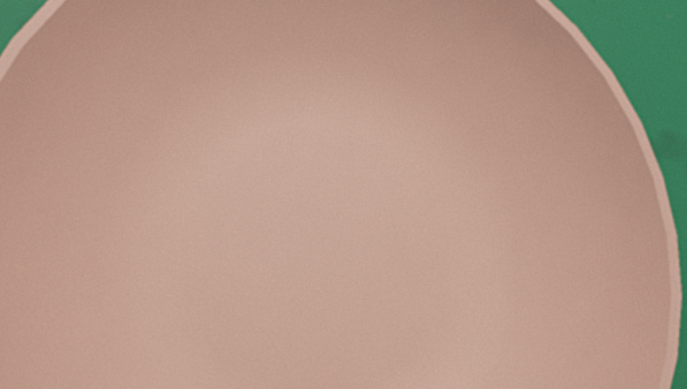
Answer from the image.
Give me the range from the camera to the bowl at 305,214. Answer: Close to 200 millimeters.
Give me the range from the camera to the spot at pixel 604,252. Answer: Close to 199 millimeters.
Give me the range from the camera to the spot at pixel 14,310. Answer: Close to 160 millimeters.
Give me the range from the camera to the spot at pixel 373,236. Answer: Close to 204 millimeters.
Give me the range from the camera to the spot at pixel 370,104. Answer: Close to 212 millimeters.
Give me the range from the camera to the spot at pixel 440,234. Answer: Close to 209 millimeters.
